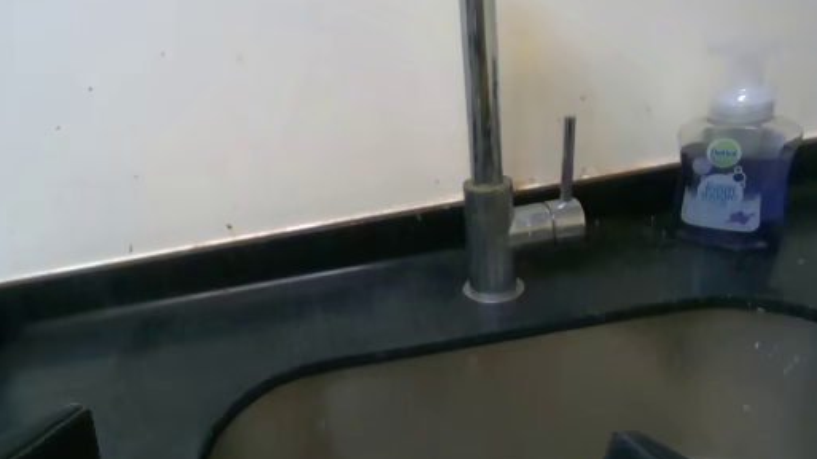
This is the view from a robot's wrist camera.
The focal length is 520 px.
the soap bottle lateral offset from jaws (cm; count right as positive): 29.2
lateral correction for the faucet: right
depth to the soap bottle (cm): 39.2
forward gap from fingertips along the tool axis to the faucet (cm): 28.4
